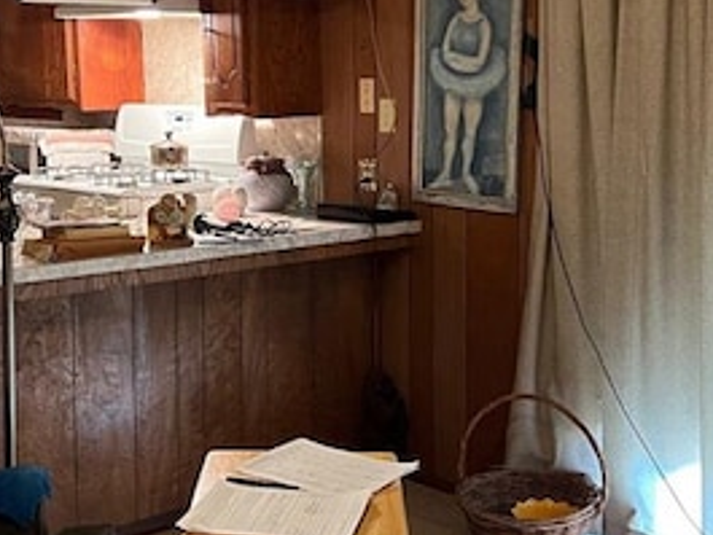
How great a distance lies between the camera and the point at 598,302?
371 centimetres

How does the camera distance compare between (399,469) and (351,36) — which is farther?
(351,36)

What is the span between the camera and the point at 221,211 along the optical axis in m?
4.23

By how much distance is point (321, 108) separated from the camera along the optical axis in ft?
14.8

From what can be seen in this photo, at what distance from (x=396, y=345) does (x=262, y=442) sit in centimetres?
58

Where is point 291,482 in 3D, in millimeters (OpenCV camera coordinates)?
(-116, 383, 2297)

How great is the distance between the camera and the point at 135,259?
361cm

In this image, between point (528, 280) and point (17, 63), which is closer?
point (528, 280)

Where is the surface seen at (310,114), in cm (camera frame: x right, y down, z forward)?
(-16, -54, 451)

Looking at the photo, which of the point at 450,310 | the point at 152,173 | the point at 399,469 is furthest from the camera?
the point at 152,173

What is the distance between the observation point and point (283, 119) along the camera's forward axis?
4557mm

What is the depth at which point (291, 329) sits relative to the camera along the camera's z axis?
425 centimetres

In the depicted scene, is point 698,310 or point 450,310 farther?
point 450,310

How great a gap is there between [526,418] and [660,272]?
682 millimetres

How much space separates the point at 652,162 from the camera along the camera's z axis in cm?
349

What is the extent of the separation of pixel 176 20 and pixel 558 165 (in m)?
2.15

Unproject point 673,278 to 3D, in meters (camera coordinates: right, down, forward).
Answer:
(0.87, 0.03, 3.54)

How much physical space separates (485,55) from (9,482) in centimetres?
203

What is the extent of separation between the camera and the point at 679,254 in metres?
3.52

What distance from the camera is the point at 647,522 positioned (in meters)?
3.71

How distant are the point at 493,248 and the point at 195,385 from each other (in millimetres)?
1039

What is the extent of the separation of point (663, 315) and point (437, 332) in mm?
941

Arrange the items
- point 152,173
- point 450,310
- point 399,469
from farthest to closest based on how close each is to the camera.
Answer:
point 152,173 > point 450,310 > point 399,469
